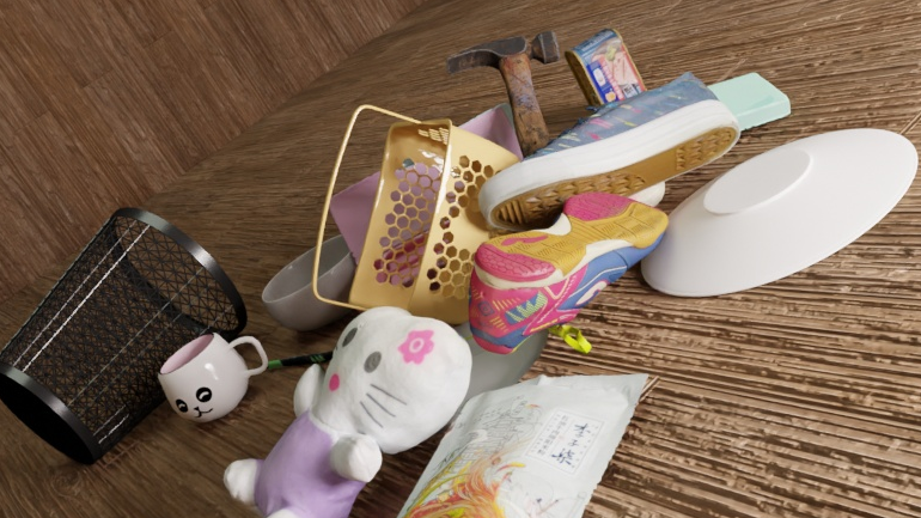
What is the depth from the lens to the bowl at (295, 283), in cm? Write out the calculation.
Edges: (266, 309), (355, 261)
Physical span across the view: about 11.5 cm
Span in pixels = sqrt((355 - 266)^2 + (309 - 261)^2) = 101 px
Focal length: about 1100 px
Depth = focal length * physical span / span in pixels = 1100 * 11.5 / 101 = 125.2 cm
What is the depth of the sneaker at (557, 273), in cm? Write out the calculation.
Edges: (468, 317), (667, 215)
Physical span across the view: about 17.8 cm
Span in pixels = sqrt((667 - 468)^2 + (317 - 215)^2) = 224 px
Depth = focal length * physical span / span in pixels = 1100 * 17.8 / 224 = 87.4 cm
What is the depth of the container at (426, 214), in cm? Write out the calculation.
Edges: (440, 118), (384, 307)
Physical span across the view: about 18.1 cm
Span in pixels = sqrt((440 - 384)^2 + (307 - 118)^2) = 197 px
Depth = focal length * physical span / span in pixels = 1100 * 18.1 / 197 = 101.1 cm
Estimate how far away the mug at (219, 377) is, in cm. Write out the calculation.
Edges: (160, 369), (266, 369)
Physical span across the view: about 11.3 cm
Span in pixels = 266 - 160 = 106 px
Depth = focal length * physical span / span in pixels = 1100 * 11.3 / 106 = 117.3 cm
